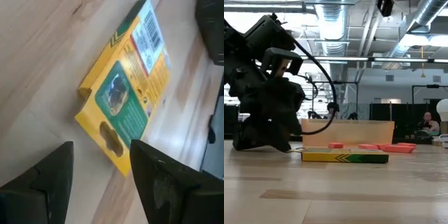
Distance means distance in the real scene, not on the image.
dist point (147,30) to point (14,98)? 109mm
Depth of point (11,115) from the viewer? 81mm
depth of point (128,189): 161mm
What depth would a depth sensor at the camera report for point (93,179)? 126mm
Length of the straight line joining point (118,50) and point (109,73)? 17mm
